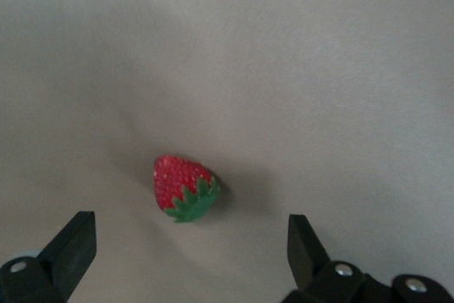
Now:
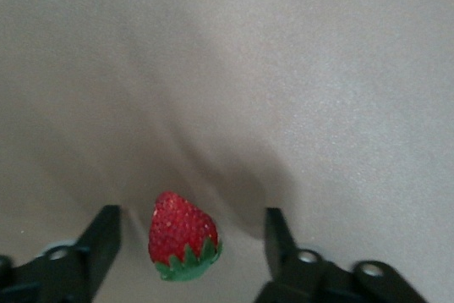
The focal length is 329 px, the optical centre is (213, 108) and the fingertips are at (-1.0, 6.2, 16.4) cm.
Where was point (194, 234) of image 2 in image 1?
[187, 176]
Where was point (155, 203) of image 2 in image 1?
[154, 166]
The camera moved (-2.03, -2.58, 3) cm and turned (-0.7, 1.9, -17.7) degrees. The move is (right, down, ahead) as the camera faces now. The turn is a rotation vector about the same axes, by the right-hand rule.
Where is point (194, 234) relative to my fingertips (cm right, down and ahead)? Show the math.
In image 1: (187, 176)
Lens distortion: small
Without the rotation = (187, 176) rotated by (0.7, -1.9, 17.7) degrees = (157, 159)
Shift in y = 159 - 234 = -75 px
Pixels from centre = 159 - 108 = 51 px
Depth = (focal length × move down - pixels from centre × move ahead) / shift = (329 × (-2.58) - 51 × 3) / (-75) = (-848.82 - 153) / (-75) = -1001.82 / (-75) = 13.4 cm
Right of the camera = (x - centre x) × depth / focal length = (194 - 213) × 13.4 / 329 = -0.8 cm
Down from the camera = (y - centre y) × depth / focal length = (234 - 108) × 13.4 / 329 = 5.1 cm
Offset = (right, down, depth) - fingertips = (-0.8, 5.1, 13.4) - (-1.0, 6.2, 16.4) = (0.2, -1.1, -3.0) cm
Between the fingers? maybe
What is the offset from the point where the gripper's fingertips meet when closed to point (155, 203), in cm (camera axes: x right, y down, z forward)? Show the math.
In image 1: (154, 166)
Lens distortion: small
Without the rotation = (154, 166) rotated by (0.7, -1.9, 17.7) degrees = (129, 140)
Shift in y = 140 - 203 = -63 px
Pixels from centre = 140 - 108 = 32 px
Depth = (focal length × move down - pixels from centre × move ahead) / shift = (329 × (-2.58) - 32 × 3) / (-63) = (-848.82 - 96) / (-63) = -944.82 / (-63) = 15.0 cm
Right of the camera = (x - centre x) × depth / focal length = (155 - 213) × 15.0 / 329 = -2.6 cm
Down from the camera = (y - centre y) × depth / focal length = (203 - 108) × 15.0 / 329 = 4.3 cm
Offset = (right, down, depth) - fingertips = (-2.6, 4.3, 15.0) - (-1.0, 6.2, 16.4) = (-1.6, -1.9, -1.4) cm
Between the fingers? no
